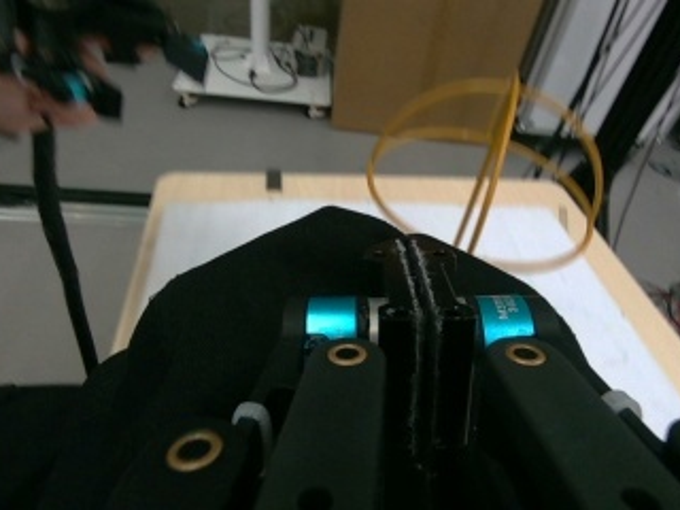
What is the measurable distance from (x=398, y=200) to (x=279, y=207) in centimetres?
16.0

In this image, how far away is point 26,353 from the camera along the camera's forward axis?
1124 millimetres

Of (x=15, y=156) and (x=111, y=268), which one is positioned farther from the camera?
(x=15, y=156)

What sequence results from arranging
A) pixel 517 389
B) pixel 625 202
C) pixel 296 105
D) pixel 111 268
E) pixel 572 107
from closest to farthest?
pixel 517 389
pixel 572 107
pixel 111 268
pixel 625 202
pixel 296 105

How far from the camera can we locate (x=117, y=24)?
0.341 m

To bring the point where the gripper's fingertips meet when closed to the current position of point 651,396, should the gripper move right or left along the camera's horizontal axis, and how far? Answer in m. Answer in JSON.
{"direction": "right", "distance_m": 0.279}

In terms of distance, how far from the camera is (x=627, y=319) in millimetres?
496

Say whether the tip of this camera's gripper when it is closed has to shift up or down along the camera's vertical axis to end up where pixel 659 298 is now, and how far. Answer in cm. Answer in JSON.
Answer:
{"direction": "down", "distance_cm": 13.8}

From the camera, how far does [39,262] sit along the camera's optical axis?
1.339m

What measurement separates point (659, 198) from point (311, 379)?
7.849ft

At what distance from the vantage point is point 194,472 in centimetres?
5.2

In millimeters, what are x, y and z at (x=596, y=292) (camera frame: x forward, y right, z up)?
(518, 295, -43)

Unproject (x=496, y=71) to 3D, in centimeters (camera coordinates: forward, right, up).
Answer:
(186.9, 64.4, 75.7)

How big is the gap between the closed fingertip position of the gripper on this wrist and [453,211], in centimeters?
51.8

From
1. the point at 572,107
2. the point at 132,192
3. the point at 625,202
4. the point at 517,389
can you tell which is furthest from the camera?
the point at 625,202

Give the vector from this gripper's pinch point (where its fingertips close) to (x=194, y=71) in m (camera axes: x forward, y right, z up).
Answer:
(0.244, -0.124, 0.149)

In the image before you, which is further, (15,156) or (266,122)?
(266,122)

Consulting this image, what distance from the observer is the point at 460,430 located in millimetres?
83

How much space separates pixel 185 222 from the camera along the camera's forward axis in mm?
534

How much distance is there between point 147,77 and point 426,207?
2074mm

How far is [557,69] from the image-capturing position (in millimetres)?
1822

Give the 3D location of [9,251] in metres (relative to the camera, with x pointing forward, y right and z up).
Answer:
(1.359, -0.952, 0.009)

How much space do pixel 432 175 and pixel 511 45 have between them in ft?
1.943

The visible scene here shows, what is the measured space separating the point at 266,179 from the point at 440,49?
147.6 cm

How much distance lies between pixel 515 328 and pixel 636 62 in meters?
1.447

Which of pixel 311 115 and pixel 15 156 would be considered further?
pixel 311 115

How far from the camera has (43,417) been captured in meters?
0.474
